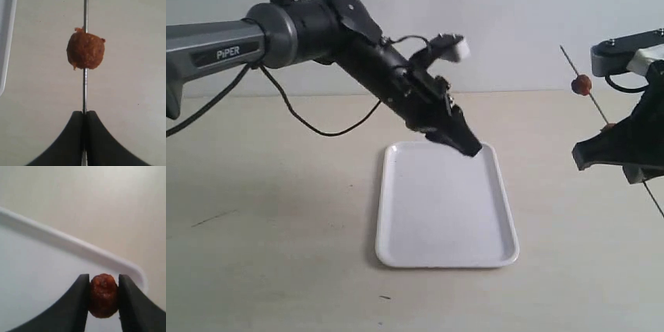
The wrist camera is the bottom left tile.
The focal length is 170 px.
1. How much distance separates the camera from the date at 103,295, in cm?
Roughly 10.3 centimetres
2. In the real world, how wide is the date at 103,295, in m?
Roughly 0.018 metres
